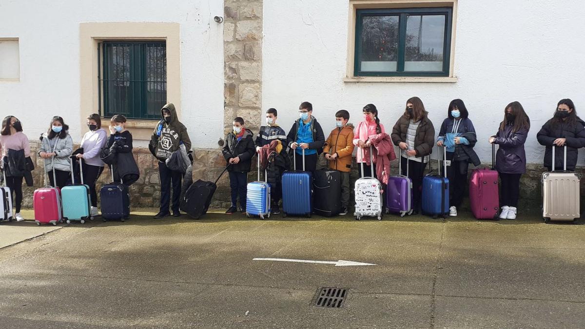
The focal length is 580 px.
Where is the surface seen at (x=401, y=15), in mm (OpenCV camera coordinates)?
(1809, -2458, 9602)

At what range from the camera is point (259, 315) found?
5.15m

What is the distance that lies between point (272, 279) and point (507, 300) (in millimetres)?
2315

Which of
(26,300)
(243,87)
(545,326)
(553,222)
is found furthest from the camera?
(243,87)

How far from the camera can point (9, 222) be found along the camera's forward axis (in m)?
9.47

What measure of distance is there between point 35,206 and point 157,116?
2715 millimetres

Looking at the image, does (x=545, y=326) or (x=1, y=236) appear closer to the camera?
(x=545, y=326)

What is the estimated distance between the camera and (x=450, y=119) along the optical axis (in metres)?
9.03

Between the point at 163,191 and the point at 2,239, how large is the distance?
2.52 meters

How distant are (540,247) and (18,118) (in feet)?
30.5

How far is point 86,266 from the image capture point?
22.3 feet

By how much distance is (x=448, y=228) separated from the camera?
26.7 ft

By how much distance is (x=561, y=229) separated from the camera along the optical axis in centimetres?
800

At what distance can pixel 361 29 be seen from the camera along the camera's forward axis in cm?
980

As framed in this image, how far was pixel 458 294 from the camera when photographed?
5.49 metres

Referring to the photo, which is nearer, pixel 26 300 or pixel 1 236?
pixel 26 300

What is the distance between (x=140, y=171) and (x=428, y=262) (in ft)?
19.9

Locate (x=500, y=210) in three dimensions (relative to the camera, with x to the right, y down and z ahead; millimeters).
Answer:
(3229, 718, 9000)

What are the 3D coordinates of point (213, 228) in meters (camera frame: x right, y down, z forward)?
(-1.17, 0.95, 8.65)

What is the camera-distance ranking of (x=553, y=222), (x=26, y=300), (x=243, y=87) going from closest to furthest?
1. (x=26, y=300)
2. (x=553, y=222)
3. (x=243, y=87)

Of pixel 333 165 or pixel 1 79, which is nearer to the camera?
pixel 333 165

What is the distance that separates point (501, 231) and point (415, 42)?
11.5 feet

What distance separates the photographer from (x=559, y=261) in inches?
252
